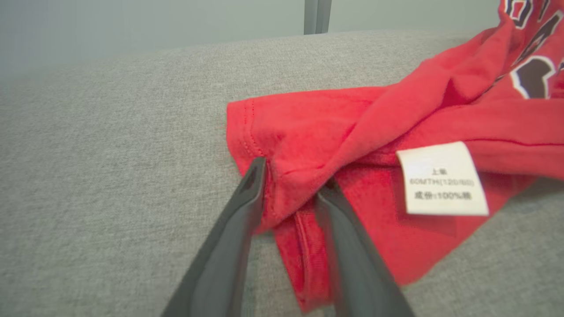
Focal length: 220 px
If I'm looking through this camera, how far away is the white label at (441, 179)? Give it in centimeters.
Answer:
Close to 7.8cm.
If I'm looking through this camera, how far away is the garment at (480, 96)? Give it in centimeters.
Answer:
Close to 11.4cm.
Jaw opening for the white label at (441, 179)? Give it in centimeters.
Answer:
2.6cm, roughly.
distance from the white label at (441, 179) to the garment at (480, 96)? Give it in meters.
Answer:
About 0.074m, straight-line.
